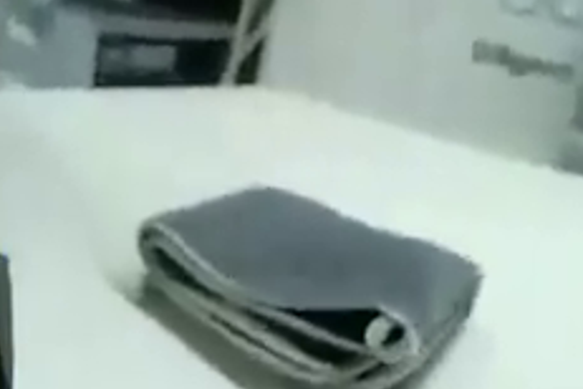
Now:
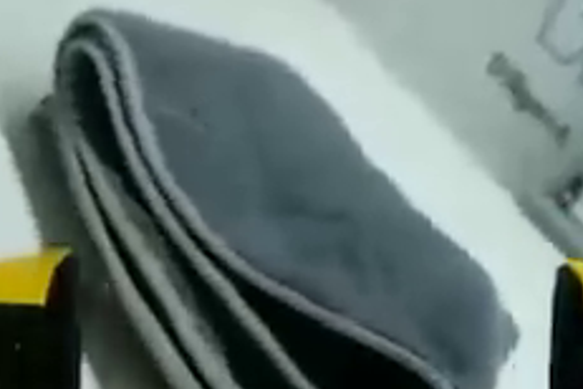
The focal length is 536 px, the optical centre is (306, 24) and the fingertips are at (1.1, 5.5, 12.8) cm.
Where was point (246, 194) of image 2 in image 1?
[275, 268]
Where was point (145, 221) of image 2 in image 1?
[227, 305]
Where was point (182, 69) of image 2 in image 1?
[211, 225]
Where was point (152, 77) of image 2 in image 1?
[196, 239]
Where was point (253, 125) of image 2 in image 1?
[266, 232]
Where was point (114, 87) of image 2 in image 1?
[179, 254]
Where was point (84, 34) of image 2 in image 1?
[149, 236]
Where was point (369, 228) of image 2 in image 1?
[349, 252]
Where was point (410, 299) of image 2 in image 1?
[380, 275]
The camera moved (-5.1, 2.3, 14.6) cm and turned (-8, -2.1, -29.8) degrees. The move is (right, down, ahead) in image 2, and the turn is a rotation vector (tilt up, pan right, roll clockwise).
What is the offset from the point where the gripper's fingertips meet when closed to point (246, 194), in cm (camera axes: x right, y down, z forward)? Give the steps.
Match in image 1: (275, 268)
Lens distortion: too large to triangulate
Estimated depth ≈ 17.1 cm
Right of the camera ≈ -2.0 cm
Down from the camera ≈ 5.7 cm
Offset = (right, down, depth) - fingertips = (-2.0, 5.7, 17.1) - (1.1, 5.5, 12.8) = (-3.1, 0.2, 4.3) cm
Between the fingers? no
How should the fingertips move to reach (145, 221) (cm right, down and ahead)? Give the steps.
Match in image 1: (227, 305)
Lens distortion: too large to triangulate
Estimated depth ≈ 14.9 cm
Right of the camera ≈ -4.9 cm
Down from the camera ≈ 6.0 cm
Offset = (right, down, depth) - fingertips = (-4.9, 6.0, 14.9) - (1.1, 5.5, 12.8) = (-6.0, 0.5, 2.1) cm
Between the fingers? no
